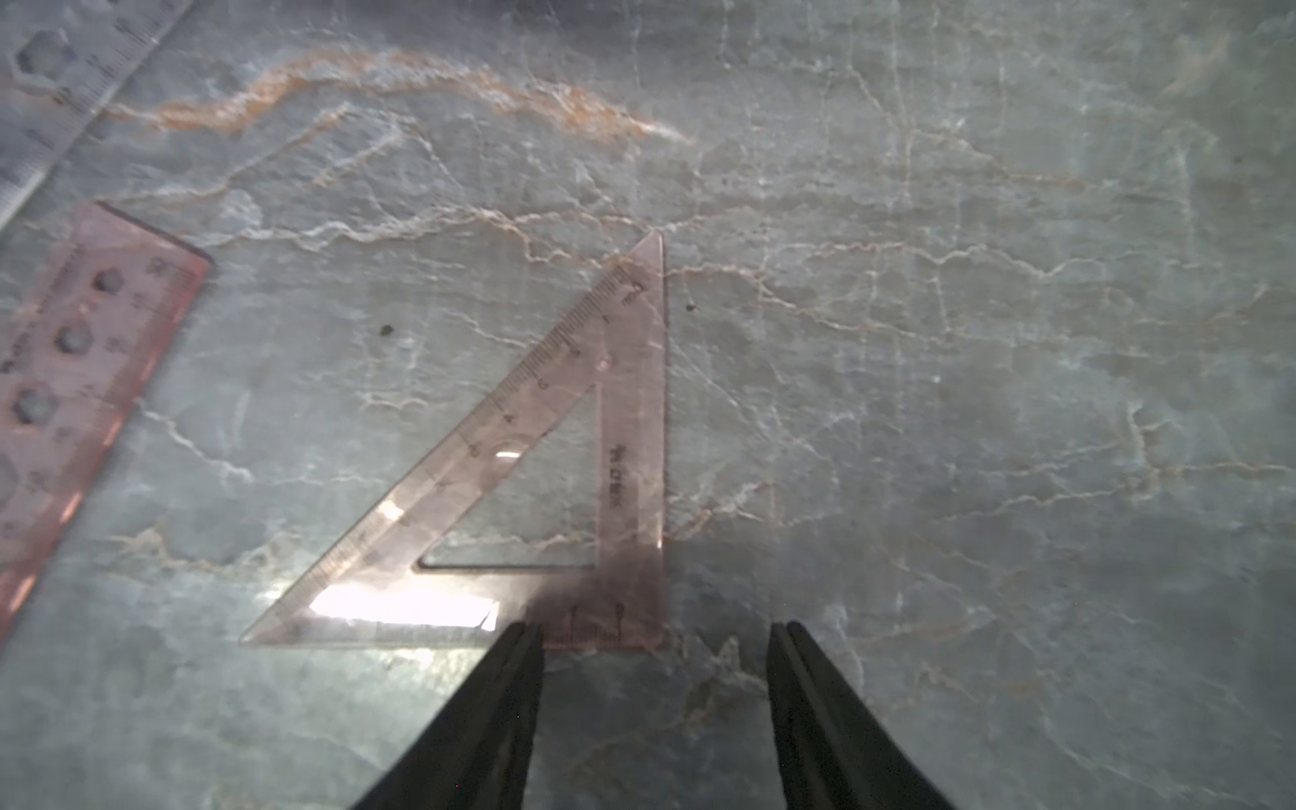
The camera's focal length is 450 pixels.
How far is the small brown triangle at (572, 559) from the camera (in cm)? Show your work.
Actual size ~ 6.4 cm
Endpoints: (448, 434), (656, 644)
Apparent size = sqrt((656 - 448)**2 + (644 - 434)**2) = 296 px
Distance from the camera = focal length * actual size / apparent size = 450 * 6.4 / 296 = 9.7 cm
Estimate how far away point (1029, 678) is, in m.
0.106
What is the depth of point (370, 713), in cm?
9.6
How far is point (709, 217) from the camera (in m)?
0.112
